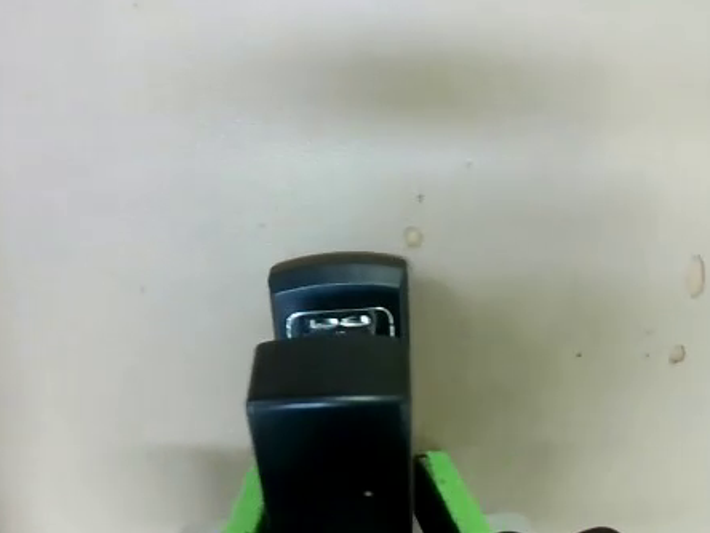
Input: Compute the depth of the spot at pixel (163,463) in camera coordinates. Give it in centimeters. Number only.
Output: 15.5
Input: Distance, the spot at pixel (429,66) to the spot at pixel (402,112), in centimeters? Number only.
Output: 1.2
Input: farther from camera: the spot at pixel (99,372) or the spot at pixel (2,85)?
Output: spot at pixel (99,372)
Input: is the spot at pixel (176,357) closer than 11 cm to the camera
Answer yes or no.
Output: no
Input: what depth is the spot at pixel (429,66) at
Give it in centimeters. Number only.
Output: 12.6
Input: 20 cm: is the spot at pixel (402,112) farther than that from the camera? Answer yes or no.
Output: no
